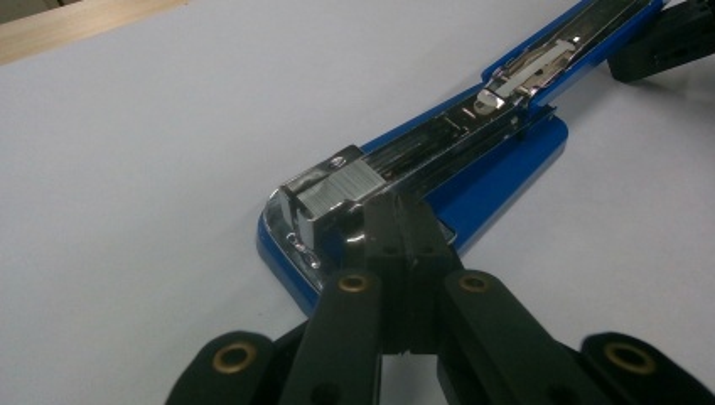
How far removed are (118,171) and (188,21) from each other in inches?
4.69

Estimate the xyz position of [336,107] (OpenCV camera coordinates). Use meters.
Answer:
(-0.010, -0.046, 0.177)

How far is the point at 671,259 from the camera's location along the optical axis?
13.2 cm

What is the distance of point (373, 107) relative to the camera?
7.00 inches

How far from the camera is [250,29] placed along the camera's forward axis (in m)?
0.216

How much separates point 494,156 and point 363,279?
9.3cm

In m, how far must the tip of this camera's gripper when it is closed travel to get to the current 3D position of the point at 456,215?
0.029

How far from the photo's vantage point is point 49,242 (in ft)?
0.426

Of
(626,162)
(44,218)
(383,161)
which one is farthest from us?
(626,162)

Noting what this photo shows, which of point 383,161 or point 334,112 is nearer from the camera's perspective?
point 383,161

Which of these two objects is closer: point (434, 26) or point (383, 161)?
point (383, 161)

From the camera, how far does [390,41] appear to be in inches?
8.36

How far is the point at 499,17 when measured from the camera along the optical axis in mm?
232

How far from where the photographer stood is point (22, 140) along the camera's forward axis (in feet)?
0.519

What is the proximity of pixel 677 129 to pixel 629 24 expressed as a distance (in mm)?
55

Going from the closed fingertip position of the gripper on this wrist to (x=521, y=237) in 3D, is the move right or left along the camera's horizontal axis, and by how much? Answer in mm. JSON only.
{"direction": "right", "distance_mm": 51}

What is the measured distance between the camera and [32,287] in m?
0.120

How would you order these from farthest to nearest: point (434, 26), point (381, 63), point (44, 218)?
point (434, 26)
point (381, 63)
point (44, 218)

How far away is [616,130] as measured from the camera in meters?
0.172

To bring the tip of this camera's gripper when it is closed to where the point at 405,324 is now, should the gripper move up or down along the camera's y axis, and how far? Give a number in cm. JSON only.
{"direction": "down", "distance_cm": 1.8}

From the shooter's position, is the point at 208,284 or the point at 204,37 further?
the point at 204,37

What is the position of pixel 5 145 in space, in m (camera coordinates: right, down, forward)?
(-0.151, -0.024, 0.156)

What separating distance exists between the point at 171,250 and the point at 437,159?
9.8cm

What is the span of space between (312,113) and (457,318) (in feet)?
0.436

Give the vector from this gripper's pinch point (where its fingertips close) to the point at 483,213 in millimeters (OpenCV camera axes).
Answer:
(35, -4, 17)

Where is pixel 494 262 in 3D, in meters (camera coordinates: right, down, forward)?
(0.048, 0.021, 0.129)

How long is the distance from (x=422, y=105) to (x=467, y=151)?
0.061 m
